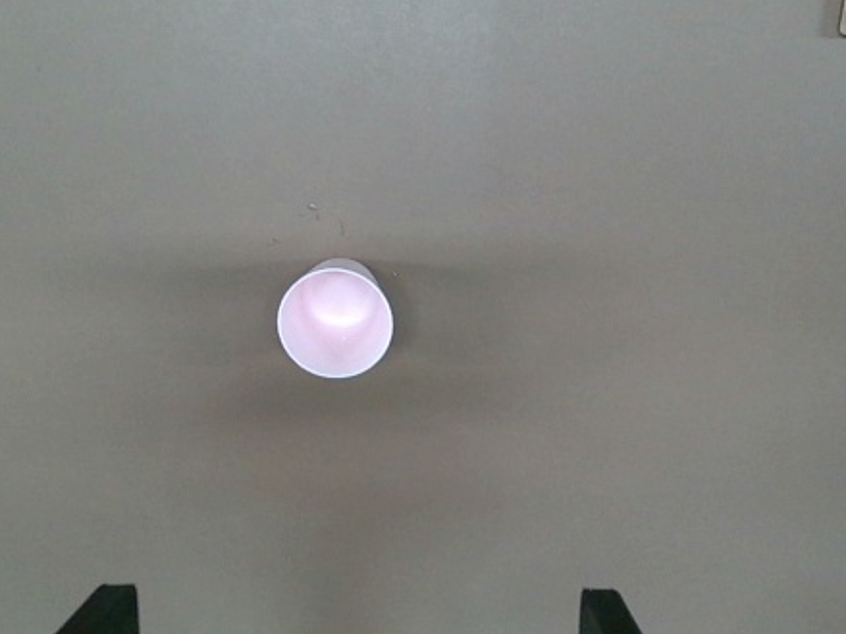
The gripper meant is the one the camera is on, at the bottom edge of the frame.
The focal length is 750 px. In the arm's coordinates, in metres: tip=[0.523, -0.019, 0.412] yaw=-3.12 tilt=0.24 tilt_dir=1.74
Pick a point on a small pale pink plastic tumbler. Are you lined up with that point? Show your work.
Small pale pink plastic tumbler: at (338, 320)
Going straight down, the gripper lands at: (374, 226)
Gap right in the picture ≈ -0.028 m
Gap up in the picture ≈ -0.064 m
Picture right, in the arm's axes = (cos(yaw), sin(yaw)) = (cos(-3.12), sin(-3.12)) = (-1.000, -0.022)
Picture up, in the arm's axes = (-sin(yaw), cos(yaw)) = (0.022, -1.000)
Move = gap right × picture right + gap up × picture up = -0.028 × (-1.000, -0.022) + (-0.064) × (0.022, -1.000) = (0.027, 0.065) m
New position = tip + move = (0.523, -0.019) + (0.027, 0.065) = (0.550, 0.046) m
Length of the move = √(0.027² + 0.065²) = 0.070 m
Lined up (within 0.02 m)? 0.070 ≥ 0.02, so no
